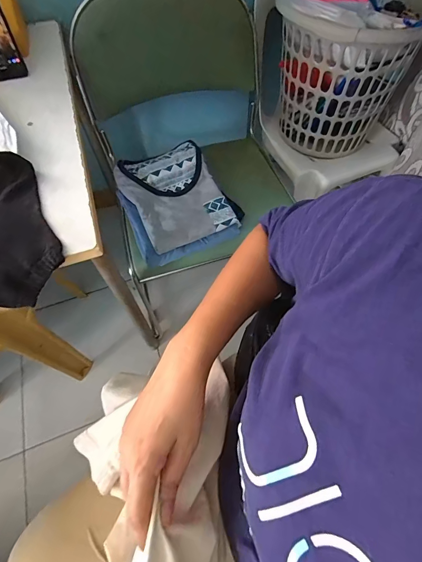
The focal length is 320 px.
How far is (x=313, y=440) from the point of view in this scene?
0.24 metres

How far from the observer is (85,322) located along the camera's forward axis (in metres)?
1.22

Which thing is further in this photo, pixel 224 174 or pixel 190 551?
pixel 224 174

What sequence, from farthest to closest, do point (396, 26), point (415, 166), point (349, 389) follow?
point (415, 166), point (396, 26), point (349, 389)

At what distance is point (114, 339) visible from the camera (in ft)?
4.18

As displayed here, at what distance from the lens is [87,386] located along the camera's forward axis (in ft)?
3.36

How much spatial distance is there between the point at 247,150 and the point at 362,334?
0.79 m

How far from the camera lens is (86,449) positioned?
47.4cm

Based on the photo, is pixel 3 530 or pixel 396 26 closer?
pixel 396 26

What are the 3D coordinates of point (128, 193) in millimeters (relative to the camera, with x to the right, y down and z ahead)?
(-183, -205, 716)

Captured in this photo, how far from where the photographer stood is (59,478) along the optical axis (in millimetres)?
916

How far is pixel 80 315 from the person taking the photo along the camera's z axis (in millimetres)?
1203

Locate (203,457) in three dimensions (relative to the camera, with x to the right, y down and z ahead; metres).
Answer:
(-0.005, 0.172, 0.361)

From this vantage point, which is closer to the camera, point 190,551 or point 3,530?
point 190,551

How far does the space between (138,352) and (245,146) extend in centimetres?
71.6

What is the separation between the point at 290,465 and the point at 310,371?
0.206 feet

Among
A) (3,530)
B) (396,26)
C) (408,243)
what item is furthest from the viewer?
(3,530)

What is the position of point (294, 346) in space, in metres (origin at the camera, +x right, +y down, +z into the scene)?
(0.069, 0.050, 0.270)

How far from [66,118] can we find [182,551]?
61.7 centimetres

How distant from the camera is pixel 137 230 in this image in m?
0.72

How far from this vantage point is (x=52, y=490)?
2.978ft

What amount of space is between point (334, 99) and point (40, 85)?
0.65 metres

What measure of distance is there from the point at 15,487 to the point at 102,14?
1.18 m
